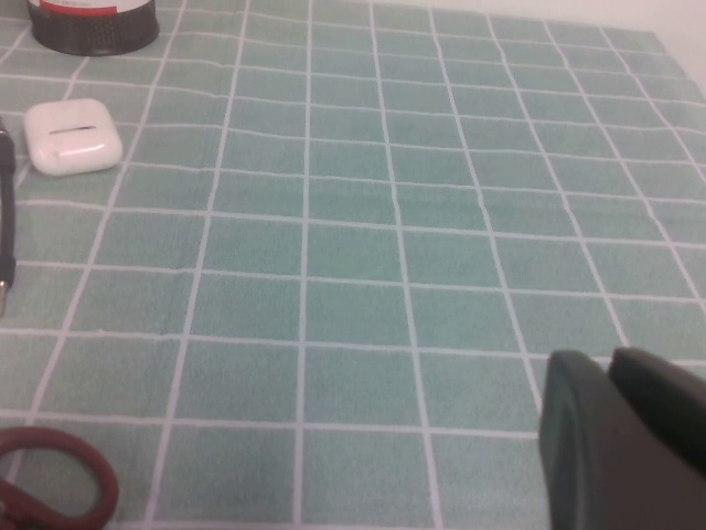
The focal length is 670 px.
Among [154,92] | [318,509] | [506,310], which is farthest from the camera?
[154,92]

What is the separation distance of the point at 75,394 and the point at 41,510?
5.7 cm

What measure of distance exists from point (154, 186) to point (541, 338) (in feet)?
0.787

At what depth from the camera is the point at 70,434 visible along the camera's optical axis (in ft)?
0.873

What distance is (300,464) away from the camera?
27.0 cm

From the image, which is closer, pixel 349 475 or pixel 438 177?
pixel 349 475

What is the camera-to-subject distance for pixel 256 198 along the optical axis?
0.405 meters

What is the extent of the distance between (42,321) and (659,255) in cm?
34.2

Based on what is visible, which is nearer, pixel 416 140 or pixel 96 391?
pixel 96 391

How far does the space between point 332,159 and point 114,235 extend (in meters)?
0.152

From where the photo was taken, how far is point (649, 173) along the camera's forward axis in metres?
0.475

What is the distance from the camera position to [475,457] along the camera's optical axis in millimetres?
282

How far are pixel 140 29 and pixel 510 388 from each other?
0.391 m

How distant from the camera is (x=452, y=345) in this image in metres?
0.330

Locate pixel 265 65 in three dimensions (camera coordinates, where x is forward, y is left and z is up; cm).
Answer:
(54.3, 6.9, 17.3)

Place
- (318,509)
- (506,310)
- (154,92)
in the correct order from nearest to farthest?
(318,509), (506,310), (154,92)

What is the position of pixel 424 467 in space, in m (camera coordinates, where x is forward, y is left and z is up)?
(0.275, -0.030, -0.077)

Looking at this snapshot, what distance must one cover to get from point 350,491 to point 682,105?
1.542 feet

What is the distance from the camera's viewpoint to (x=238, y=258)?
36.2 centimetres

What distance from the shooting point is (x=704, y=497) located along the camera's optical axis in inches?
2.89

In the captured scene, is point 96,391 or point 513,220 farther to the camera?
point 513,220

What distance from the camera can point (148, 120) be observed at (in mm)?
461

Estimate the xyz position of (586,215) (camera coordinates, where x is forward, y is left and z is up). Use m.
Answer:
(0.427, -0.149, 0.040)
